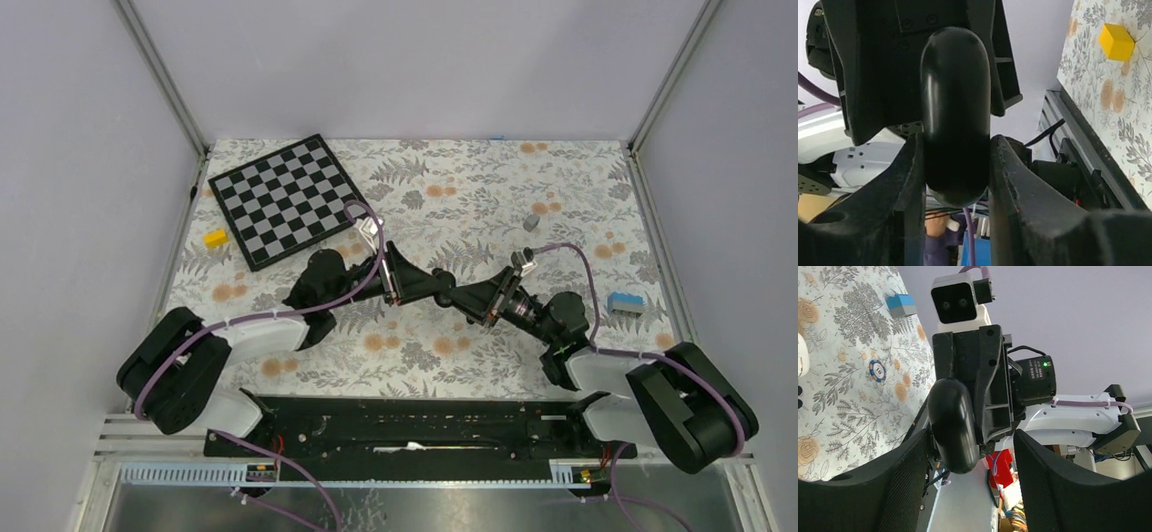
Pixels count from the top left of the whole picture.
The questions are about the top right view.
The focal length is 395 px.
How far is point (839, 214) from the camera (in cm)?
7.5
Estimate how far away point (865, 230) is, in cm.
6.2
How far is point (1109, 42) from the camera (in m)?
0.453
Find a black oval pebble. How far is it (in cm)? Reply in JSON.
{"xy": [956, 109], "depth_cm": 12.7}
